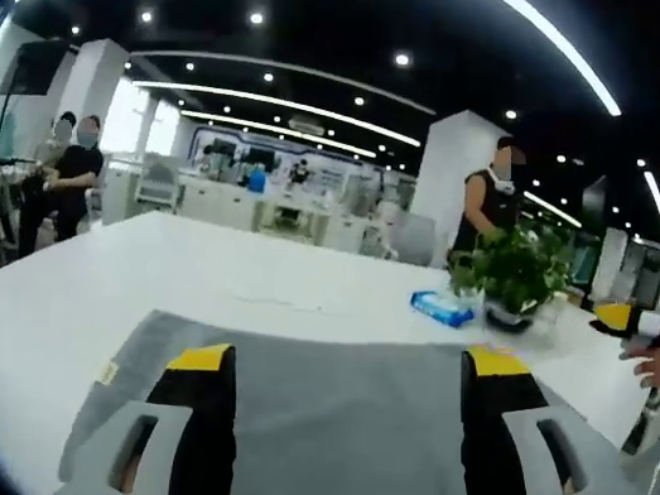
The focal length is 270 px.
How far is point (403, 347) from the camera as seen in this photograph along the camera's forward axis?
46.7 cm

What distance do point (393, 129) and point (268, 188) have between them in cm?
344.4

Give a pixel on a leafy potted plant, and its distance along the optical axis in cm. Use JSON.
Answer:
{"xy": [518, 273], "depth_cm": 57.1}

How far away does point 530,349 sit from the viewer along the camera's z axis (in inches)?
20.69

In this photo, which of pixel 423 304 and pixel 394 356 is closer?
pixel 394 356

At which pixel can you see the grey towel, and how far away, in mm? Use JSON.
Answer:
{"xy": [335, 427], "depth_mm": 252}

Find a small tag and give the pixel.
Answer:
[109, 374]

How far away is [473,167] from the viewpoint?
124.51 inches

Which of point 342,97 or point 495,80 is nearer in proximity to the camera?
point 495,80

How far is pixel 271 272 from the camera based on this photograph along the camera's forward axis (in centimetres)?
70.5

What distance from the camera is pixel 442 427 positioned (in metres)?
0.259

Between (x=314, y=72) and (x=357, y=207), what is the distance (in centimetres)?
212.3

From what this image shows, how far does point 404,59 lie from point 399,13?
666mm

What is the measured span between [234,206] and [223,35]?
7.732ft

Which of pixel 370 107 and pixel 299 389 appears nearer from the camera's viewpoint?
pixel 299 389

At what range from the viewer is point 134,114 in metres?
3.897

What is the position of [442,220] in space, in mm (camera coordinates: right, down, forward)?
(1519, -365, 3394)

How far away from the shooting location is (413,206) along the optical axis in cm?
415.4

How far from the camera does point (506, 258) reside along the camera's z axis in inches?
24.00

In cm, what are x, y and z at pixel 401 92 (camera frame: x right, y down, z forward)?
(107.0, -235.6, 348.6)
